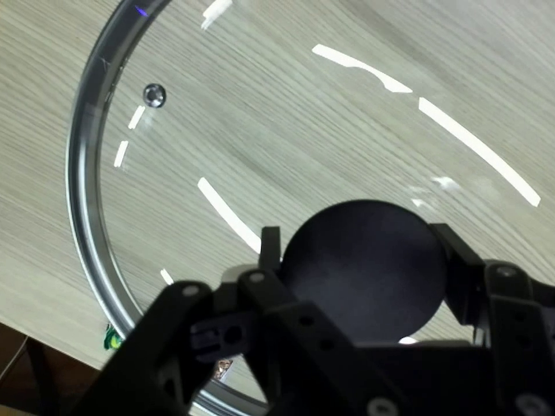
Between the point at (x=4, y=232) and the lid knob @ (x=372, y=271), the greater distance from the camera belongs to the point at (x=4, y=232).
The offset in depth of the point at (x=222, y=62) relative to the point at (x=550, y=290) is 196 millimeters.
Going straight from the point at (x=539, y=301) to the lid knob @ (x=372, y=271) covers 47 millimeters.
The point at (x=4, y=232) and the point at (x=237, y=156) sit about 244 millimeters from each other.
Along the camera's viewing axis, the point at (x=443, y=219) is 368 millimeters out.
When the point at (x=325, y=200) and the point at (x=539, y=301) are compared by distance to the camera, the closer is the point at (x=539, y=301).
